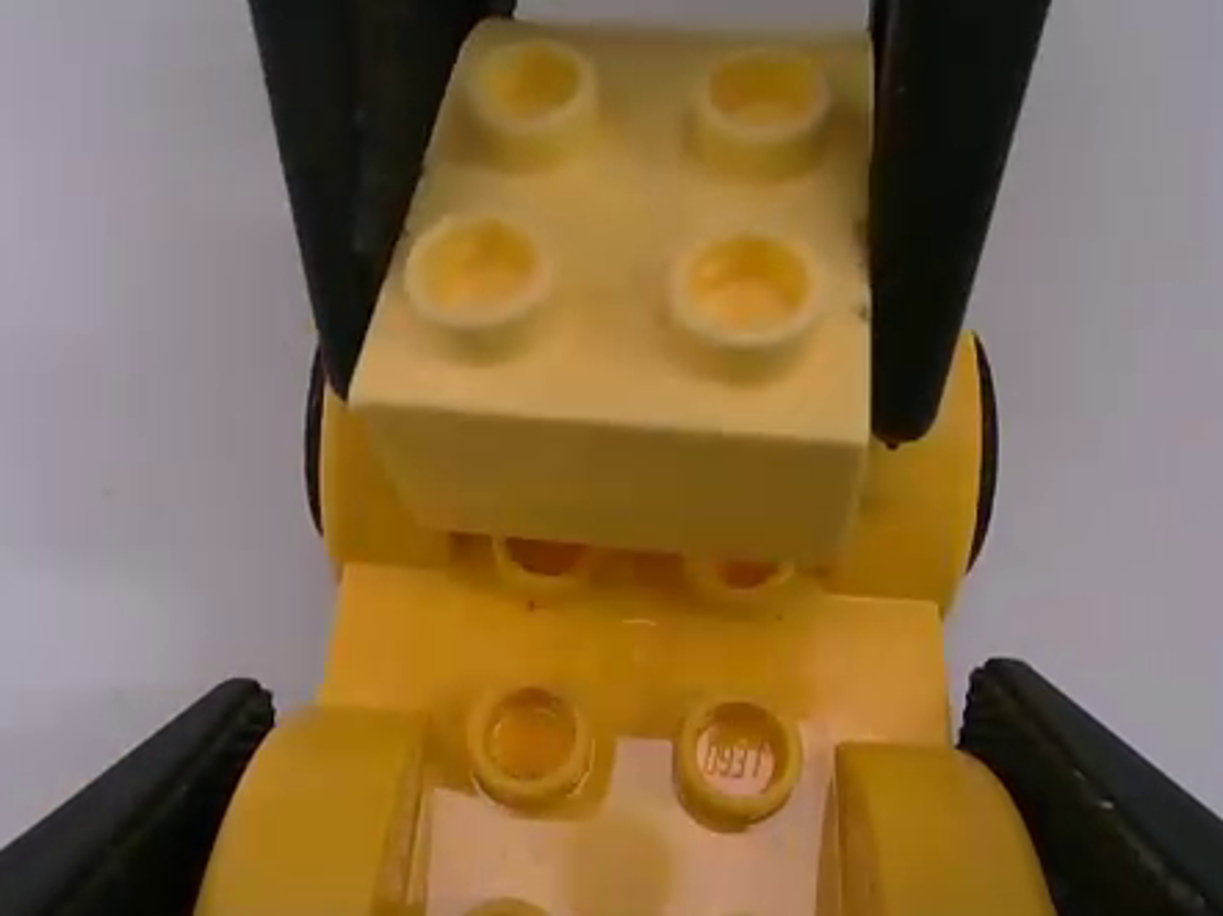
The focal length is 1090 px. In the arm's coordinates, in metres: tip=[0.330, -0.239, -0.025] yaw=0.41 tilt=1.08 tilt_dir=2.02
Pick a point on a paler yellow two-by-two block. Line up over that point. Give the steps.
Paler yellow two-by-two block: pixel (615, 286)
Where the gripper would land: (618, 731)
Offset right in the image ≈ 0.003 m
Offset up in the image ≈ 0.017 m
Image right, in the arm's axes = (cos(yaw), sin(yaw)) = (cos(0.41), sin(0.41)) = (0.917, 0.399)
Image up, in the arm's axes = (-sin(yaw), cos(yaw)) = (-0.399, 0.917)
Move = offset right × image right + offset up × image up = 0.003 × (0.917, 0.399) + 0.017 × (-0.399, 0.917) = (-0.004, 0.017) m
New position = tip + move = (0.330, -0.239) + (-0.004, 0.017) = (0.326, -0.222) m
Distance to move = √((-0.004)² + 0.017²) = 0.017 m
Lined up before moving (within 0.02 m)? 0.017 < 0.02, so yes
